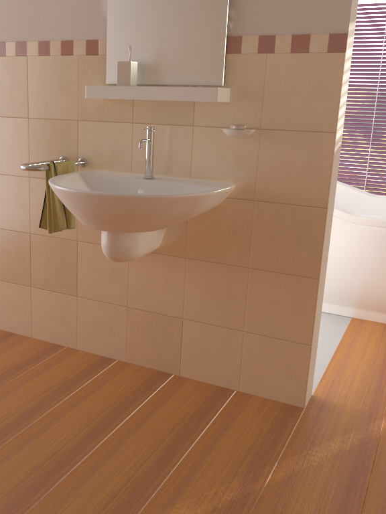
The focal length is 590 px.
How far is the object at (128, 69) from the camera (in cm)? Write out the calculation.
Edges: (128, 56), (128, 86)
Physical span: about 11.3 cm
Span in the image = 86 - 56 = 30 px
Distance from the camera = focal length * physical span / span in the image = 590 * 11.3 / 30 = 222.2 cm
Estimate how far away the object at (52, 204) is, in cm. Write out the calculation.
Edges: (57, 161), (57, 231)
Physical span: about 29.3 cm
Span in the image = 231 - 161 = 70 px
Distance from the camera = focal length * physical span / span in the image = 590 * 29.3 / 70 = 247.0 cm
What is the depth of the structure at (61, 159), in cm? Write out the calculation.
Edges: (20, 167), (86, 160)
Physical span: about 27.6 cm
Span in the image = sqrt((86 - 20)^2 + (167 - 160)^2) = 66 px
Distance from the camera = focal length * physical span / span in the image = 590 * 27.6 / 66 = 246.7 cm
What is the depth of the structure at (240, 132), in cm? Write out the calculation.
Edges: (222, 130), (254, 131)
Physical span: about 11.8 cm
Span in the image = sqrt((254 - 222)^2 + (131 - 130)^2) = 32 px
Distance from the camera = focal length * physical span / span in the image = 590 * 11.8 / 32 = 217.6 cm
